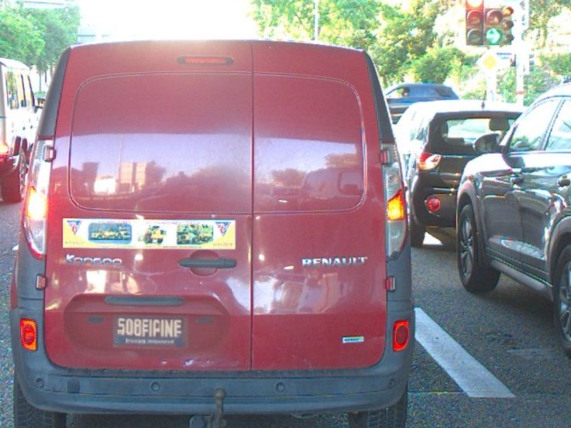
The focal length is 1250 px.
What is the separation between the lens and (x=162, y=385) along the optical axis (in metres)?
5.06

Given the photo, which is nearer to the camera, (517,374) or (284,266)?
(284,266)

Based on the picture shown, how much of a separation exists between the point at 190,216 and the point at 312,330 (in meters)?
0.67

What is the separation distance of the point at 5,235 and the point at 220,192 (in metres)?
9.03

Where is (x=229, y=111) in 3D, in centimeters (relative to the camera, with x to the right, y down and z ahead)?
(-23, -40, 507)

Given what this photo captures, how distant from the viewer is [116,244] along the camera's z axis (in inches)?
199

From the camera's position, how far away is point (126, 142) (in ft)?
16.5

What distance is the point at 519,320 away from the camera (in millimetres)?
9021

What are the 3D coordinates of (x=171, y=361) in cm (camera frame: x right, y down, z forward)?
(-46, 57, 509)

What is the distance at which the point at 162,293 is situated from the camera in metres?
5.11

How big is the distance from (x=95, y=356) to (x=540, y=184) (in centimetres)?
449

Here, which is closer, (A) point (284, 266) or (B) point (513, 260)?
(A) point (284, 266)

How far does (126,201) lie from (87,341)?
562 millimetres

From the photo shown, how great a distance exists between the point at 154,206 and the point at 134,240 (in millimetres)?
152

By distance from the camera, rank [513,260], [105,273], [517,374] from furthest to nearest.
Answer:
1. [513,260]
2. [517,374]
3. [105,273]

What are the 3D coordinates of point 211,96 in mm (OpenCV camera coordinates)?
(-298, -456, 5061)

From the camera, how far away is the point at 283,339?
16.7 ft

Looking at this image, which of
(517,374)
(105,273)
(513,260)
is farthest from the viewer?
(513,260)

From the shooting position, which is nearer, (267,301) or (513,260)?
(267,301)

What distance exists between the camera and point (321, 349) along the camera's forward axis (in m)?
5.16

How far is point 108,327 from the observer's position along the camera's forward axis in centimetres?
509

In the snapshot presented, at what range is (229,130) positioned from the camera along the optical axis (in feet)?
16.7

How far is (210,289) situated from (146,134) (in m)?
0.65
